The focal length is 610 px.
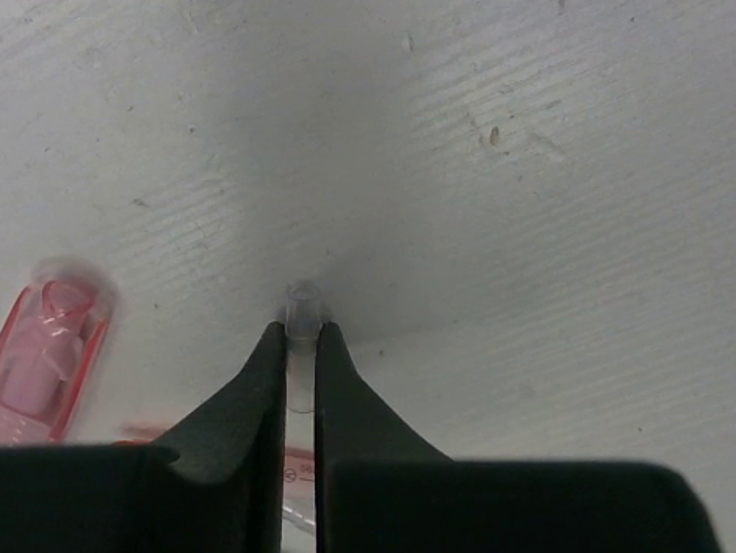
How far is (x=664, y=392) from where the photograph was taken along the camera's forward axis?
16.2cm

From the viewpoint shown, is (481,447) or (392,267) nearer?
(392,267)

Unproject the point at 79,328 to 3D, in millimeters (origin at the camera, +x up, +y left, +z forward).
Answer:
(-12, 67, 137)

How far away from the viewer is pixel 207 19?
0.365 feet

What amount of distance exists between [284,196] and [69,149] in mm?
46

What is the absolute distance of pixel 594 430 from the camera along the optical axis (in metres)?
0.168

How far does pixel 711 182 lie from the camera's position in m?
0.131

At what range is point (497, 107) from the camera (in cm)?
12.2

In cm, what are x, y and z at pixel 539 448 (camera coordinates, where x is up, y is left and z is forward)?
(-4.7, -4.7, 17.2)

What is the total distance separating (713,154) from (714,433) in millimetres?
82

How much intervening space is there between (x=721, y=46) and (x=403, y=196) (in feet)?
0.218

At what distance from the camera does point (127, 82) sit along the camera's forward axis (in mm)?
117

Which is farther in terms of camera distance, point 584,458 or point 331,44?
point 584,458

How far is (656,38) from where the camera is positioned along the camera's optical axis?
11.6 centimetres

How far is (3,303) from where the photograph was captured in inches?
5.64

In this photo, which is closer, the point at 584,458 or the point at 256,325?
the point at 256,325

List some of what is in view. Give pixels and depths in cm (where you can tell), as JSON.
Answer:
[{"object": "short translucent pink plastic capsule", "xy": [35, 357], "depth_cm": 13.9}, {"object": "thin clear-barrelled pen", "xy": [303, 303]}]

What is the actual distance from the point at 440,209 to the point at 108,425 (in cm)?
10.8
